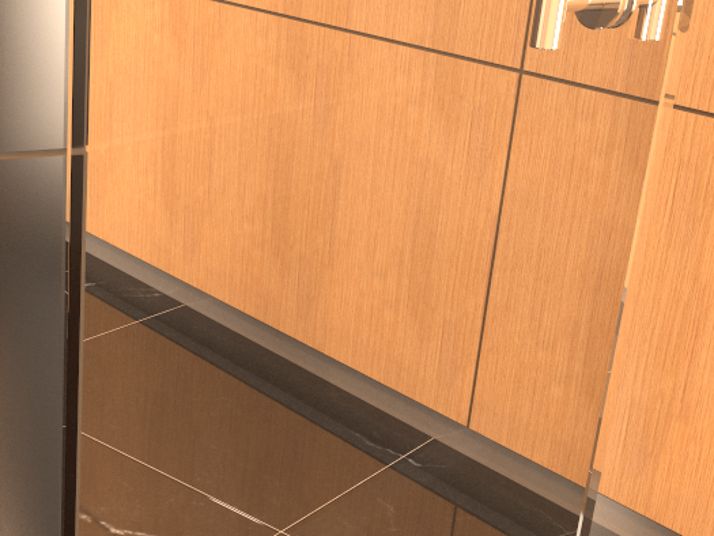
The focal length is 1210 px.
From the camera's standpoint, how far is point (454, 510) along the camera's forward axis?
1201 millimetres

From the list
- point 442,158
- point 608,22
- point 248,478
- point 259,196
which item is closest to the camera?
point 608,22

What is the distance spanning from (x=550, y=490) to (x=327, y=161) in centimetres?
40

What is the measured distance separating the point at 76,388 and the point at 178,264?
0.34m

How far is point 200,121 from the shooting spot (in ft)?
4.56

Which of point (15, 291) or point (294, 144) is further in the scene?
point (15, 291)

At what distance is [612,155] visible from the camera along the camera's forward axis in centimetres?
101

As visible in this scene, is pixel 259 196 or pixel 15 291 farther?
pixel 15 291

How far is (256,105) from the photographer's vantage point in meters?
1.31

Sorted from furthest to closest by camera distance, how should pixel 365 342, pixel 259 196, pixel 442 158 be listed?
1. pixel 259 196
2. pixel 365 342
3. pixel 442 158

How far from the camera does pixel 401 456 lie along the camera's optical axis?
1.24m

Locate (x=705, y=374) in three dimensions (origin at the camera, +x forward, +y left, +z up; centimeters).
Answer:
(238, -66, -21)

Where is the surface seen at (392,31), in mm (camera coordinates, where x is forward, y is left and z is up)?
(1155, -33, 224)

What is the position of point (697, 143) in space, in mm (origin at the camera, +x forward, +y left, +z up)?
(2307, -628, 230)

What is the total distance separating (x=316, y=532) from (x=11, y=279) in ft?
1.91

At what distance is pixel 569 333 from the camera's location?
107 centimetres

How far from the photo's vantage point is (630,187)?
39.3 inches

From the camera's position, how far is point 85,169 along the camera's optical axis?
62.5 inches

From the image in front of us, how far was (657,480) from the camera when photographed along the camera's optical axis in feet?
8.18

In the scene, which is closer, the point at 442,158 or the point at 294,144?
the point at 442,158

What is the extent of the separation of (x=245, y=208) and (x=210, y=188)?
7 cm

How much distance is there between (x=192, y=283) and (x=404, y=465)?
375 millimetres

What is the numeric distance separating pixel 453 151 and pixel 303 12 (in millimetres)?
237
